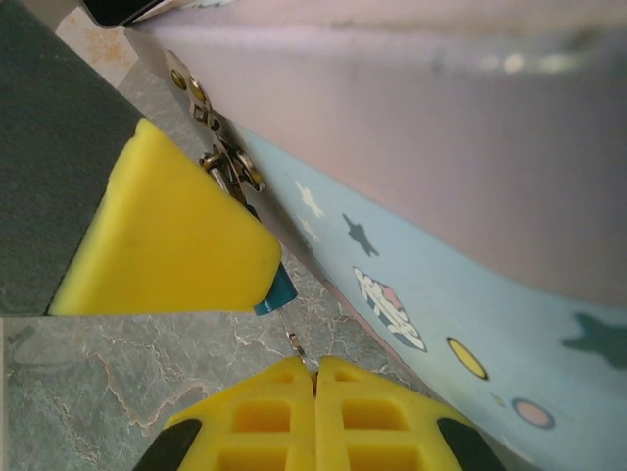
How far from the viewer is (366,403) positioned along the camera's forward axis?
0.07 metres

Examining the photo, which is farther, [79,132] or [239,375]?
[239,375]

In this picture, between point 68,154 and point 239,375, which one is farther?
point 239,375

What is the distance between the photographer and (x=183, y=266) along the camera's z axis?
7.0cm

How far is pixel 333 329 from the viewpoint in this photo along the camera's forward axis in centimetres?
16.6

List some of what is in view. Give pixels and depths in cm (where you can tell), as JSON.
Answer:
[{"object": "key", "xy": [293, 342]}, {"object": "clasp", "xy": [221, 157], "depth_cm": 9.0}, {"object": "tin", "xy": [411, 285]}, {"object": "padlock", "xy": [275, 291], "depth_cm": 8.5}]

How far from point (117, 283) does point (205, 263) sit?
0.050ft

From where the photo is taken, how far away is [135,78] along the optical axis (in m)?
0.52

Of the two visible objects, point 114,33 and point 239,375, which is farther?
point 114,33

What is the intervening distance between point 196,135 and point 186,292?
0.937 ft

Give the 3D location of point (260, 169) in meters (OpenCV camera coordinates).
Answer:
(-0.013, -0.014, 0.087)

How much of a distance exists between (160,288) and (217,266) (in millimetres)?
11

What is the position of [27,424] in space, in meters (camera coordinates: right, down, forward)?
(-0.217, 0.144, 0.285)

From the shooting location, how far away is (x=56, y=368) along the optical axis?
0.30m

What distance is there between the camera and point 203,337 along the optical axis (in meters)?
0.21

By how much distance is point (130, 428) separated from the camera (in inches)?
8.47

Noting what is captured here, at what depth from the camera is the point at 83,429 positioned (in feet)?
0.79
